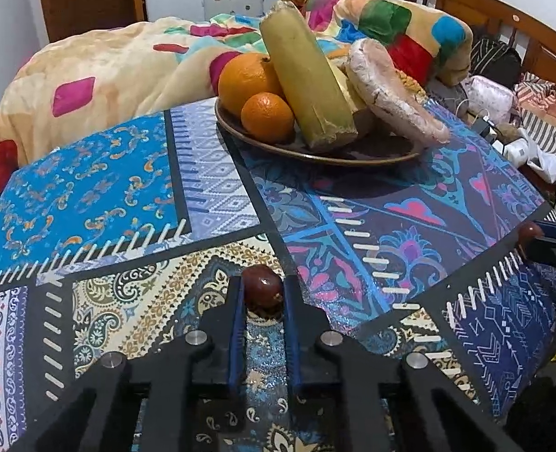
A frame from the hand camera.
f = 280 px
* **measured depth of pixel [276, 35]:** 158 mm
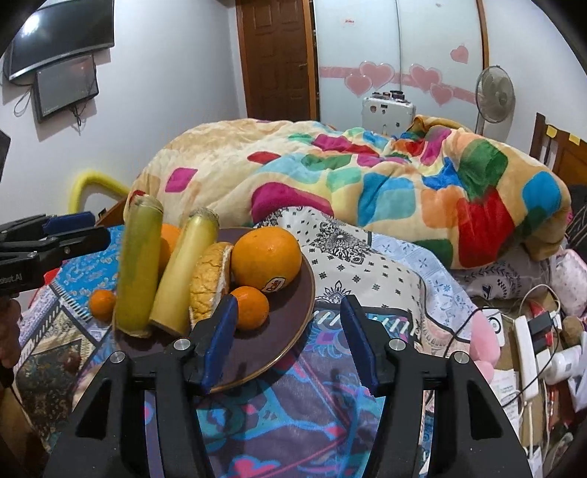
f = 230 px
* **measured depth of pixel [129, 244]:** 145 mm
